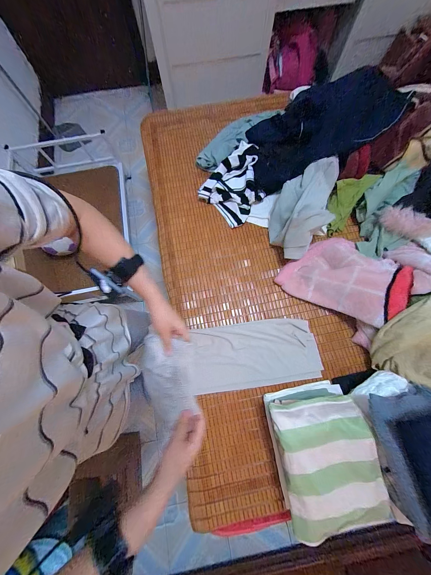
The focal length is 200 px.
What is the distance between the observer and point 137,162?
5.469 feet

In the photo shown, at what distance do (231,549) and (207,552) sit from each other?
0.389ft

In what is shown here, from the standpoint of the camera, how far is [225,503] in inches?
25.34

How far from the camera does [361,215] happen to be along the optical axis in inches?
33.45

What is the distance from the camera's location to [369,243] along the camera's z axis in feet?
2.701

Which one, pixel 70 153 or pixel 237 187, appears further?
pixel 70 153

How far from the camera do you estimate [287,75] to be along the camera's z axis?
1770 millimetres

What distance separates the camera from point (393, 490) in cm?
51.8

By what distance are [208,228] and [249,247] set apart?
0.651 ft

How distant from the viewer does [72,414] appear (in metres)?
0.297

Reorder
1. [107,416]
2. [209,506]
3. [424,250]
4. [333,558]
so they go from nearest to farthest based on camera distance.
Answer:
[107,416], [209,506], [424,250], [333,558]

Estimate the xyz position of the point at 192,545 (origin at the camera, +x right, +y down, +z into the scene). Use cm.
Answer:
(-11.4, 129.7, 102.6)

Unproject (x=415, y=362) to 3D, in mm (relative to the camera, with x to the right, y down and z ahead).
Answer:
(636, 238, 648)

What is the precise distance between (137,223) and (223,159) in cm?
86.6

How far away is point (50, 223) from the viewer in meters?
0.264

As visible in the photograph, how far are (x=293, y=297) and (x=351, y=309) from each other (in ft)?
0.637

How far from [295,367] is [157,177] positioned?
102.8 centimetres

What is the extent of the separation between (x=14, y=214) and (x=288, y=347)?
79.0 centimetres

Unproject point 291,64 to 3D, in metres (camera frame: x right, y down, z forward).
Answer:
(0.650, -1.902, 1.745)

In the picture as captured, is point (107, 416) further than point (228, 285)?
No

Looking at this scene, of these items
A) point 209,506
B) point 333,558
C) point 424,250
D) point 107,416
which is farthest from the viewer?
point 333,558

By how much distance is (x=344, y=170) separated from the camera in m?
0.851

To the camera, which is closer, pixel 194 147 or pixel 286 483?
pixel 286 483
